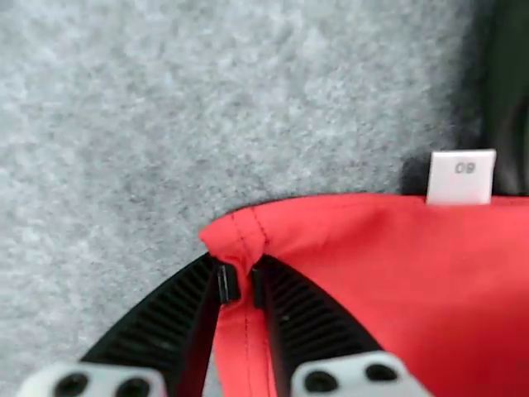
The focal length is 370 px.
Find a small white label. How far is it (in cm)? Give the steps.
Pixel: (462, 176)
Edges: (429, 176), (492, 176)
Span in the image = 492 - 429 = 63 px
Real span ≈ 1.6 cm
Distance = focal length · real span / span in the image = 370 · 1.6 / 63 = 9.4 cm
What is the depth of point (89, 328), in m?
0.132
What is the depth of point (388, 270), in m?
0.115
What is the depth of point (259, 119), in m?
0.094
